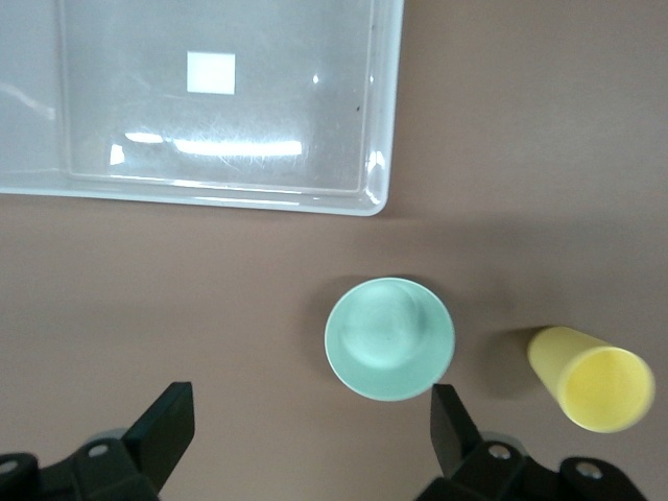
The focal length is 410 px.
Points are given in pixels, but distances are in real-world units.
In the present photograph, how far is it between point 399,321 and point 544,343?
0.472 ft

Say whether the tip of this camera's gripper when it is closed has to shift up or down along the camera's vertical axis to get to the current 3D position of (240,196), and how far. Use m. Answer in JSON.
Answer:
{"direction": "up", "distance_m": 0.118}

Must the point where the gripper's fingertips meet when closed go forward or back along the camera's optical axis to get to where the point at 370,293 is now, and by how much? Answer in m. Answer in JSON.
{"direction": "forward", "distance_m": 0.249}

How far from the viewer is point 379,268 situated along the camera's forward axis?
16.11 inches

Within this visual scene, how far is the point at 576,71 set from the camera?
376 millimetres

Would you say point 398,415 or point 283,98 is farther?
point 398,415

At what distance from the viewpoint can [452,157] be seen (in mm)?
390

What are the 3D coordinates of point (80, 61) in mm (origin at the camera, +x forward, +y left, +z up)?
(378, 242, 183)

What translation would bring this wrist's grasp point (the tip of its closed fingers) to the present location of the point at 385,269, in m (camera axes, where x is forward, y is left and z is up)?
(0.245, -0.059, 0.047)

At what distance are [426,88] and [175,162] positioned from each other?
0.251 m

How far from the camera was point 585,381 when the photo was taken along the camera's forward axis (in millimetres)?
395

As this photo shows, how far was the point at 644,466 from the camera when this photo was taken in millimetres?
444

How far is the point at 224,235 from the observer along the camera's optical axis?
404 millimetres

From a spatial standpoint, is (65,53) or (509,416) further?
(509,416)

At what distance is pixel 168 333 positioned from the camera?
42.1cm

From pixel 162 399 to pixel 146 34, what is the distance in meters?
0.368

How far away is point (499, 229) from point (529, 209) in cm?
3.5

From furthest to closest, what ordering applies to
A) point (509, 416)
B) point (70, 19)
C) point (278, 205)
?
point (509, 416) → point (70, 19) → point (278, 205)

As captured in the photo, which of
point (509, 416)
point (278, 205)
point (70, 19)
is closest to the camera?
point (278, 205)

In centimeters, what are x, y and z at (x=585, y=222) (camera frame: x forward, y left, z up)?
(39.9, -24.6, 3.2)

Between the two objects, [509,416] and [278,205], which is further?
[509,416]

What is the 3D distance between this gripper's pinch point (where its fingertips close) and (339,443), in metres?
0.312

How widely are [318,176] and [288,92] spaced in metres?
0.084

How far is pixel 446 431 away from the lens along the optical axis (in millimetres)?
127

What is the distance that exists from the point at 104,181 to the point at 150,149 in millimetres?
56

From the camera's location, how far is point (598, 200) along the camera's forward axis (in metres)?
0.396

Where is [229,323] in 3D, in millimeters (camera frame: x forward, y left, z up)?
(419, 112, -71)
